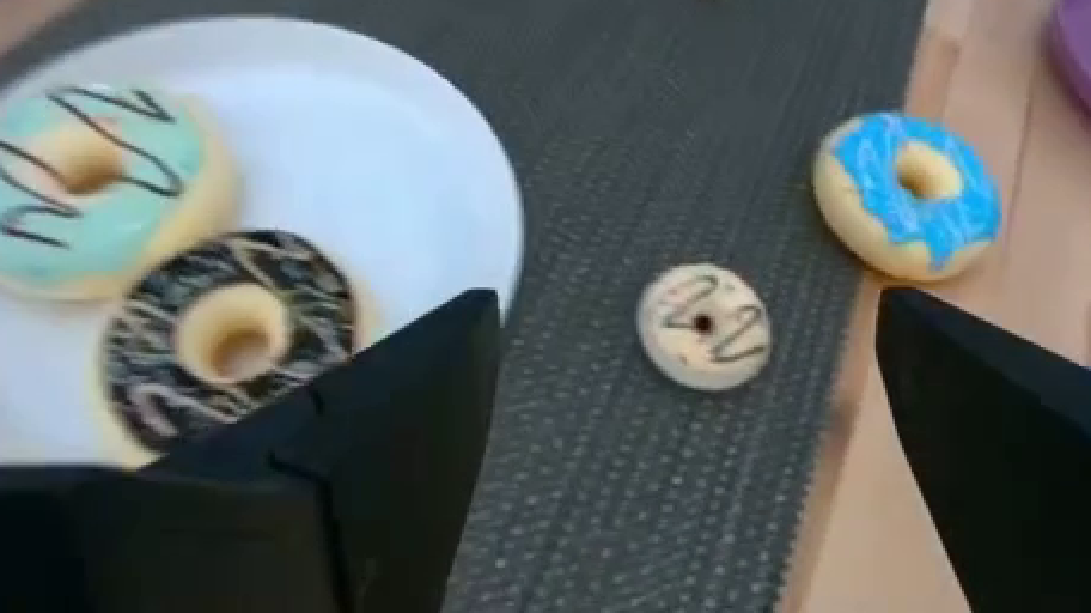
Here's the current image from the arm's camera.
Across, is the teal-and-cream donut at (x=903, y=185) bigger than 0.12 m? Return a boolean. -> False
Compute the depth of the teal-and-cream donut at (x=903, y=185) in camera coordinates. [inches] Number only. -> 13.2
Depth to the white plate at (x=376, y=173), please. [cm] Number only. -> 30.1
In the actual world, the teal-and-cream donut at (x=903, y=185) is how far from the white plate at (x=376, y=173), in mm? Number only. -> 220
